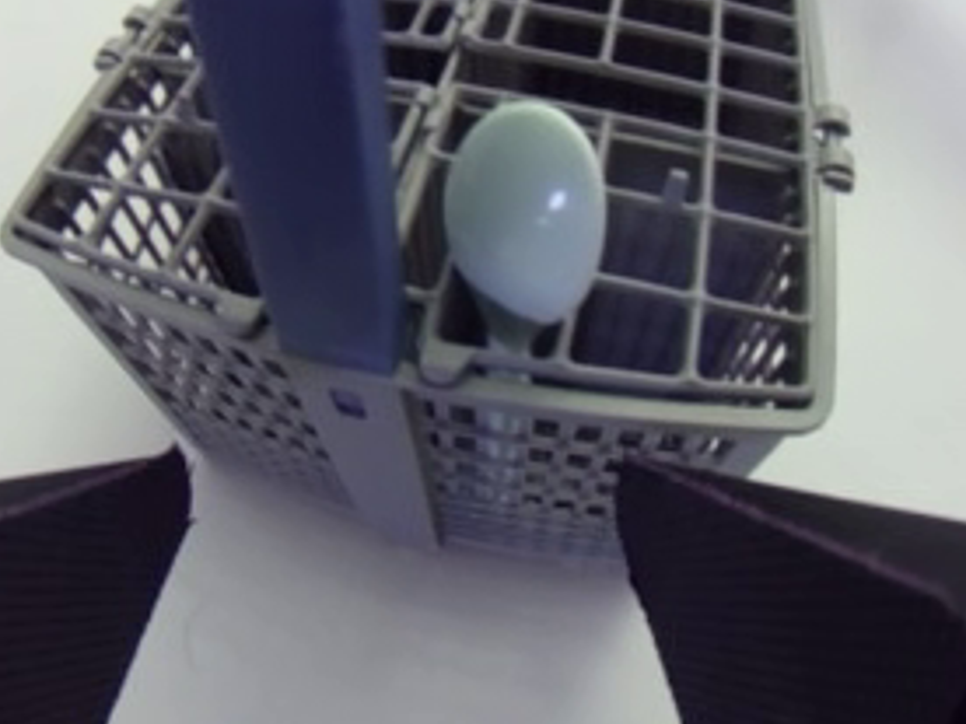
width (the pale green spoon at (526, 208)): 22 millimetres.
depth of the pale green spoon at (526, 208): 104 millimetres.
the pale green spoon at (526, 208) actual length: 37 millimetres.
